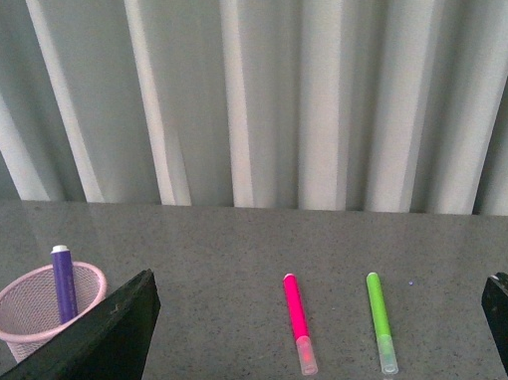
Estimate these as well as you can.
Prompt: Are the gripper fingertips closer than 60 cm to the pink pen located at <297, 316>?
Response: yep

